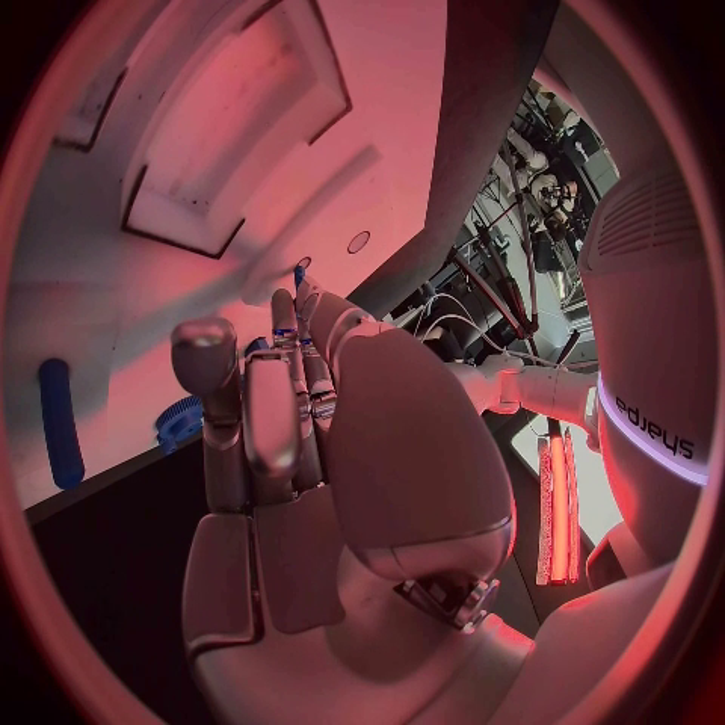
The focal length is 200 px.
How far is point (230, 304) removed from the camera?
11.9 cm

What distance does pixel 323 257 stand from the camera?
0.14 m

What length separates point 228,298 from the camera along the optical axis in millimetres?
113

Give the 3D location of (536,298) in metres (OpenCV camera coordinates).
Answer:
(0.623, -0.177, 0.525)

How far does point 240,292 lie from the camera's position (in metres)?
0.12

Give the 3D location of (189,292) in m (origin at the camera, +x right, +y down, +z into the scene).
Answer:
(-0.091, -0.030, 0.085)

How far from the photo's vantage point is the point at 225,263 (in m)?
0.09

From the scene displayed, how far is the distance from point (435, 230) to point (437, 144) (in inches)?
7.29

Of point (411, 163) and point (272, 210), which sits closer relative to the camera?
point (272, 210)

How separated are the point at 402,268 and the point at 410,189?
0.21 m

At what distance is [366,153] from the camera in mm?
89

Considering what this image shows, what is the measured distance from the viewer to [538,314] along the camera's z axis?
0.54 metres

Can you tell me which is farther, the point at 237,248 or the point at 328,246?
the point at 328,246

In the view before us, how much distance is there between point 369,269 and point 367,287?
7.6 centimetres

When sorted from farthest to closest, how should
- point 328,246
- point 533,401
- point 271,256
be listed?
point 533,401
point 328,246
point 271,256

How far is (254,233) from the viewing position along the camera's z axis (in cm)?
9.0

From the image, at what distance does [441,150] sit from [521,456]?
9.066 ft
